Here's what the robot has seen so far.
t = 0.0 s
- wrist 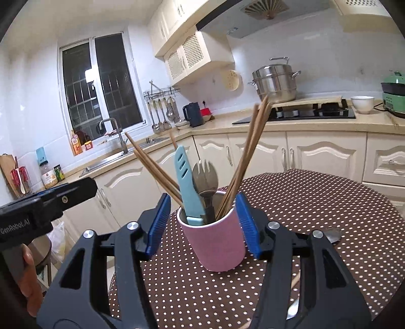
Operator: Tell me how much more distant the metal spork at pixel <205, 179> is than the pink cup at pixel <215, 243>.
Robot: ~3 cm
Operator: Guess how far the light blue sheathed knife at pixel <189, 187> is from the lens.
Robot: ~21 cm
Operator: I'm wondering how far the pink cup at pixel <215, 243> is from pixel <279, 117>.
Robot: ~79 cm
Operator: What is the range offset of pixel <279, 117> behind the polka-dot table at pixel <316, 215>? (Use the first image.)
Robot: ~55 cm
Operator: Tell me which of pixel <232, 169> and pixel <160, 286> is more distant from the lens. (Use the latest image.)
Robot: Pixel <232, 169>
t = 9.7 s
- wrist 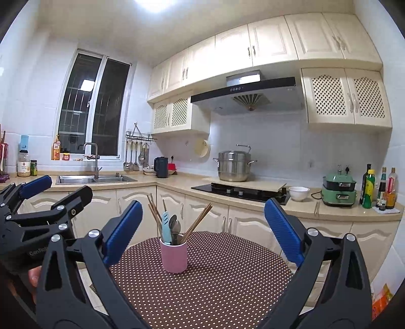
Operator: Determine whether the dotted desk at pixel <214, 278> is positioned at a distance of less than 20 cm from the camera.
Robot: No
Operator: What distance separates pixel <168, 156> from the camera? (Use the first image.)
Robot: ~121 cm
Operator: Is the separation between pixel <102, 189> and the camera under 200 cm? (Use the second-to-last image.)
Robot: Yes
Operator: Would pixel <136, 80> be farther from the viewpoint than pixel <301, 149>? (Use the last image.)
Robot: Yes
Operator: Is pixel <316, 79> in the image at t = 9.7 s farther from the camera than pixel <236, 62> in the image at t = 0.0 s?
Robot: No
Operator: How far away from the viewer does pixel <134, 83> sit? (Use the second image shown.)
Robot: ~181 cm
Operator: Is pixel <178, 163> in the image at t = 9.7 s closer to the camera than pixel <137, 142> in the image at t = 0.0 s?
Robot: No
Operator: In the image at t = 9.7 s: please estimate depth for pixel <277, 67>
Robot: ~96 cm
